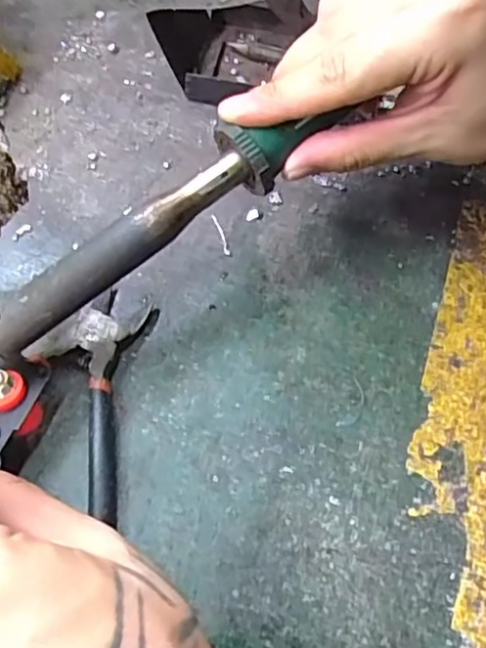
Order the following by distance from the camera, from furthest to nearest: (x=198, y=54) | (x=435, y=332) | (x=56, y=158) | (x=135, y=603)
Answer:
(x=198, y=54) > (x=56, y=158) > (x=435, y=332) > (x=135, y=603)

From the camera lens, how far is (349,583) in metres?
0.241

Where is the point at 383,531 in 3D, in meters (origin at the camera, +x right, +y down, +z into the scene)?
(0.054, 0.080, 0.249)

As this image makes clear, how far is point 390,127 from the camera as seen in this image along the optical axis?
24.1 cm

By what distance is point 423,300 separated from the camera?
298 mm

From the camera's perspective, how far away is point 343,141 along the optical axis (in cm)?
24.4

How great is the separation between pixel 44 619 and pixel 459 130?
20.8 cm

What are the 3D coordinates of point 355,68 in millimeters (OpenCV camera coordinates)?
(40, -91, 217)

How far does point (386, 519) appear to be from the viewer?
0.825ft

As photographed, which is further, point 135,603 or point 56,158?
point 56,158

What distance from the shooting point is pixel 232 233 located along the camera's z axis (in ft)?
1.017

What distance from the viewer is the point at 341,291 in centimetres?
29.6

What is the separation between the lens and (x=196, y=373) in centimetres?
27.6

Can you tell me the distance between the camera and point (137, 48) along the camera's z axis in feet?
1.212

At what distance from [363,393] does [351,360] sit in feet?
0.052

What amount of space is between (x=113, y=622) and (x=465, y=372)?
0.616 feet

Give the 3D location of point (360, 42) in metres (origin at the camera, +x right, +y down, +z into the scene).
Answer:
(0.042, -0.102, 0.219)

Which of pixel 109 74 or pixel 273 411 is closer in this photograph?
pixel 273 411

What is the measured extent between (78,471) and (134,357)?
0.053 meters

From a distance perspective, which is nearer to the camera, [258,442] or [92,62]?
[258,442]

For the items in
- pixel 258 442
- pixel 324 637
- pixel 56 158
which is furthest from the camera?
pixel 56 158

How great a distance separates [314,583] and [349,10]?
0.707 feet
